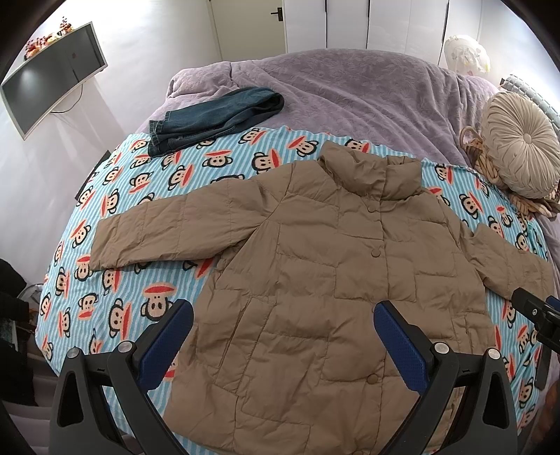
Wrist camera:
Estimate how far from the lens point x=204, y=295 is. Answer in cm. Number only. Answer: 32.1
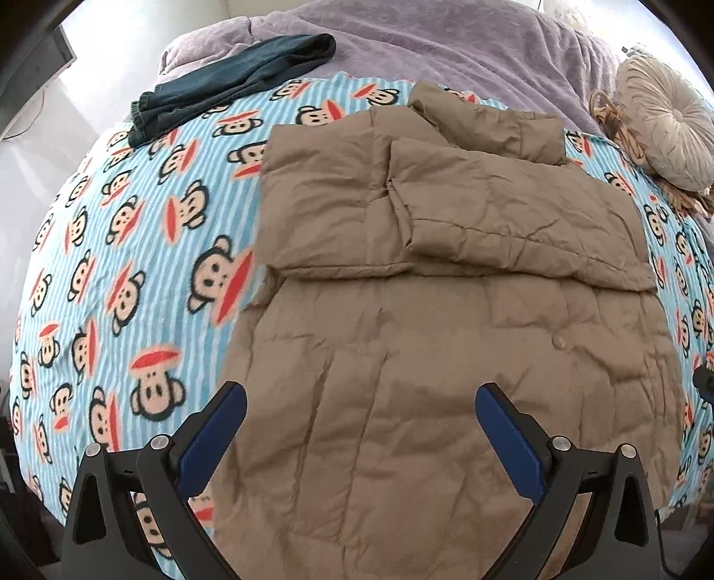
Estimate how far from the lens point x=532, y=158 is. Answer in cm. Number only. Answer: 26.9
